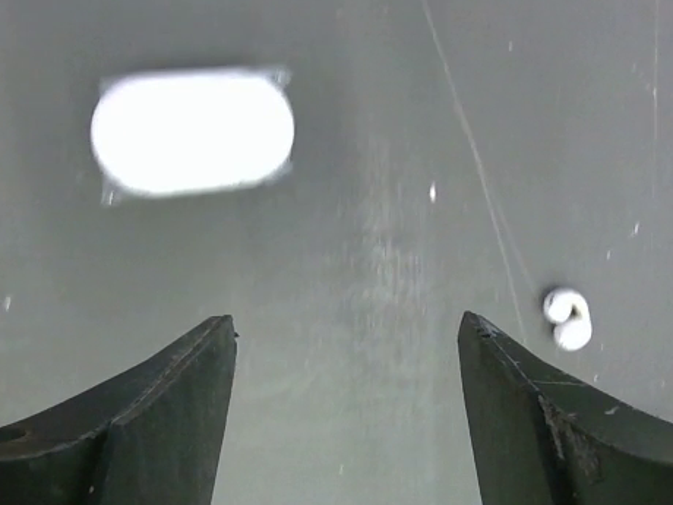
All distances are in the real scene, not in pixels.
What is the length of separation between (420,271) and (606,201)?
100 millimetres

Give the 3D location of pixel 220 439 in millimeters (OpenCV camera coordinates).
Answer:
(-28, 46, 139)

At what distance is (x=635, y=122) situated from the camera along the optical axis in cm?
26.6

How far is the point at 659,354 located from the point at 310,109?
226mm

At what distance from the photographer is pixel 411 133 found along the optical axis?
235 mm

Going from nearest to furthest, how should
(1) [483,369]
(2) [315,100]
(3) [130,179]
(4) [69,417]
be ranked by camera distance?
(4) [69,417] < (1) [483,369] < (3) [130,179] < (2) [315,100]

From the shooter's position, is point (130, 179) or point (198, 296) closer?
point (130, 179)

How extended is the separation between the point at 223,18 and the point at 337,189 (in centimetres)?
7.6

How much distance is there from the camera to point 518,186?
254mm

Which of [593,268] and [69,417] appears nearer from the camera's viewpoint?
[69,417]

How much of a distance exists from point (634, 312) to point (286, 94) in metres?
0.207

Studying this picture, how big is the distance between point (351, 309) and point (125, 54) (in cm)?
13.0

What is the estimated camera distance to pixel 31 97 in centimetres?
19.2

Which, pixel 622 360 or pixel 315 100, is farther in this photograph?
pixel 622 360

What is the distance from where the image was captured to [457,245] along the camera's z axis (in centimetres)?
25.1

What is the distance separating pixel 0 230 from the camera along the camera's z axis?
0.645ft

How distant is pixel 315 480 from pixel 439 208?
0.433 ft

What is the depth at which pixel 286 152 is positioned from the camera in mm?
206

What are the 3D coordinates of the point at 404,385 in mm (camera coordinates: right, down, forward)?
(31, 60, 257)

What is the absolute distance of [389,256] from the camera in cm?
24.2

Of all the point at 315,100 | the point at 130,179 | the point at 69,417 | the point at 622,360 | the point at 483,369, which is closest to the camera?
the point at 69,417

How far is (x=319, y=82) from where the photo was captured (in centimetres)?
21.9

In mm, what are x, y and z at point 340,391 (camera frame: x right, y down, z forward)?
(2, 60, 248)
